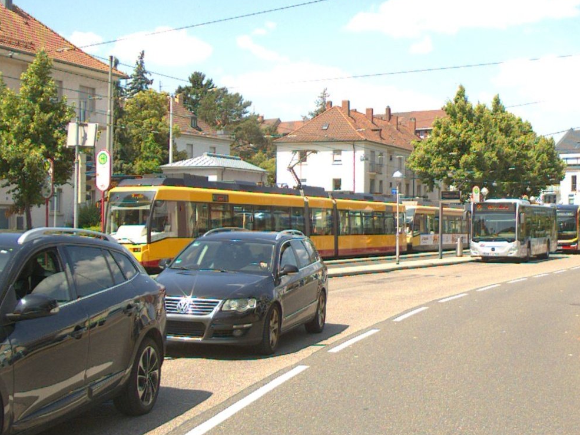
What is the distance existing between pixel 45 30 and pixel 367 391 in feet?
172

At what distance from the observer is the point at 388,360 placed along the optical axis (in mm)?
11314

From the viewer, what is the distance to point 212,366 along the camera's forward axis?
10.8m

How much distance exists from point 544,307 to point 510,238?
89.0 feet

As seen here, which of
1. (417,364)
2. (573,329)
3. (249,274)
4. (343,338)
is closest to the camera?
(417,364)

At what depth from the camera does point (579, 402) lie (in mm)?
8564

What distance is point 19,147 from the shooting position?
33693 mm

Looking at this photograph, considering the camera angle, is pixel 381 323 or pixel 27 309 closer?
pixel 27 309

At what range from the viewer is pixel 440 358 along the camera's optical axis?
457 inches

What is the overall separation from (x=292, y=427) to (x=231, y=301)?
4134 mm

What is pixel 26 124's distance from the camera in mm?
34914

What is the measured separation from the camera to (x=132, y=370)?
7.72 m

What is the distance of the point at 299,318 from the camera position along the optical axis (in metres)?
13.2

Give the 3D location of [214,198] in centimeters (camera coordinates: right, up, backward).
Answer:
(-285, 70, -3627)

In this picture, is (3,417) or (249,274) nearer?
(3,417)

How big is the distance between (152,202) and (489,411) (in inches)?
1029

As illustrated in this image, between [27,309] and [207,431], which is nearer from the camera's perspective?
[27,309]

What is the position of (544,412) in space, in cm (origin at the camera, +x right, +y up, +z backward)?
(220, -161, -806)

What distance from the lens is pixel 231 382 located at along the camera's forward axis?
9.45 metres

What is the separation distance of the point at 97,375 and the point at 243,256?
790cm

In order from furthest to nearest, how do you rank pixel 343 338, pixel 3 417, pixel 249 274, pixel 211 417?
pixel 343 338 → pixel 249 274 → pixel 211 417 → pixel 3 417

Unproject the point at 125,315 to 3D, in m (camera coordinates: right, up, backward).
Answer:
(-1.28, -0.73, -7.57)

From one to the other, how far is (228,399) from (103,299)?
6.20 ft
